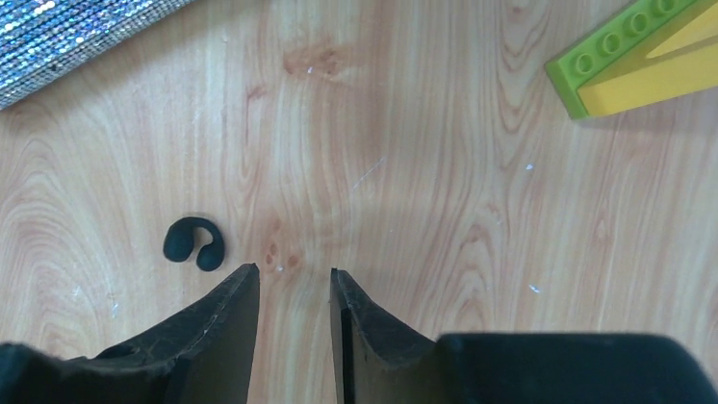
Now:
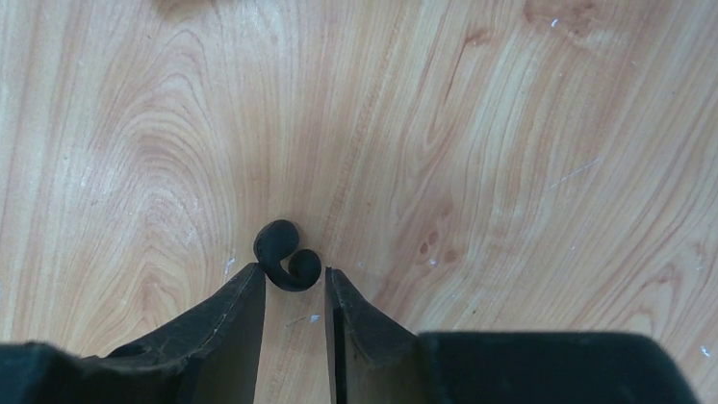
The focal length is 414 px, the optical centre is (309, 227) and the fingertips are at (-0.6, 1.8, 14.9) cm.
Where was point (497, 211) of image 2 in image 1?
[317, 216]
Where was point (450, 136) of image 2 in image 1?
[260, 168]
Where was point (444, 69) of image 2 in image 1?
[238, 121]
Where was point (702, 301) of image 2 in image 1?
[513, 248]
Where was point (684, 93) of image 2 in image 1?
[428, 96]
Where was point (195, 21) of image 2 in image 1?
[40, 131]
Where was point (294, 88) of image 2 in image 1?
[128, 161]
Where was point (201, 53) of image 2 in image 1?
[50, 152]
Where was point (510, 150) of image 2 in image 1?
[311, 167]
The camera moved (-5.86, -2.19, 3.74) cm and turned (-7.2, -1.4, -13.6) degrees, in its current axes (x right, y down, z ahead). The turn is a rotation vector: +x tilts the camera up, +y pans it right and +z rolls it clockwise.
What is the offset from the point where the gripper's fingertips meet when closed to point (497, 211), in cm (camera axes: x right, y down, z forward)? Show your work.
Match in image 1: (317, 216)
Lens distortion: small
Corrected for the turn = (317, 216) rotated by (7.2, 1.4, 13.6) degrees = (336, 167)
Parallax in x = 336 - 497 = -161 px
Pixels from centre = 336 - 309 = 27 px
Depth = (focal length * move right - pixels from centre * move ahead) / parallax = (414 * (-5.86) - 27 * 3.74) / (-161) = (-2426.04 - 100.98) / (-161) = -2527.02 / (-161) = 15.7 cm
Right of the camera = (x - centre x) * depth / focal length = (497 - 309) * 15.7 / 414 = 7.1 cm
Down from the camera = (y - centre y) * depth / focal length = (211 - 227) * 15.7 / 414 = -0.6 cm
From the fingertips = (right, down, depth) - fingertips = (7.1, -0.6, 15.7) - (-0.6, 1.8, 14.9) = (7.7, -2.4, 0.8) cm
Between the fingers? no
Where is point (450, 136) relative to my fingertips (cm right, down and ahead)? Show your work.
Match in image 1: (260, 168)
Lens distortion: small
Corrected for the turn = (260, 168) rotated by (7.2, 1.4, 13.6) degrees = (291, 105)
Parallax in x = 291 - 450 = -159 px
Pixels from centre = 291 - 309 = -18 px
Depth = (focal length * move right - pixels from centre * move ahead) / parallax = (414 * (-5.86) - (-18) * 3.74) / (-159) = (-2426.04 - (-67.32)) / (-159) = -2358.72 / (-159) = 14.8 cm
Right of the camera = (x - centre x) * depth / focal length = (450 - 309) * 14.8 / 414 = 5.0 cm
Down from the camera = (y - centre y) * depth / focal length = (136 - 227) * 14.8 / 414 = -3.3 cm
From the fingertips = (right, down, depth) - fingertips = (5.0, -3.3, 14.8) - (-0.6, 1.8, 14.9) = (5.6, -5.1, -0.1) cm
Between the fingers? no
